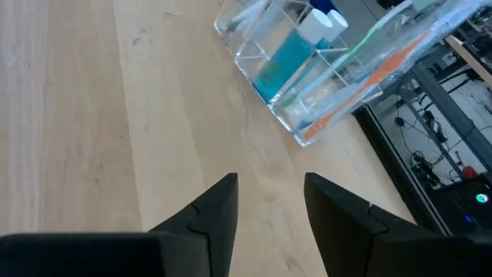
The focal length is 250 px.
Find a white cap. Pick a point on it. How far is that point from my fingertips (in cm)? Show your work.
Where the fingertips would meet: at (271, 182), depth ≈ 10.9 cm
White cap: at (313, 28), depth ≈ 21.4 cm
Ahead = object depth - fingertip depth = 21.4 - 10.9 = 10.5 cm
Right of the fingertips ≈ 4.6 cm
Down from the fingertips ≈ -11.5 cm
Straight-line distance = √(ahead² + right² + down²) = √(10.5² + 4.6² + (-11.5)²) = 16.2 cm
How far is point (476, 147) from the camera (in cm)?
189.6
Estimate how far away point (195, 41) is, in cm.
26.7
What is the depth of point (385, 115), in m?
2.611
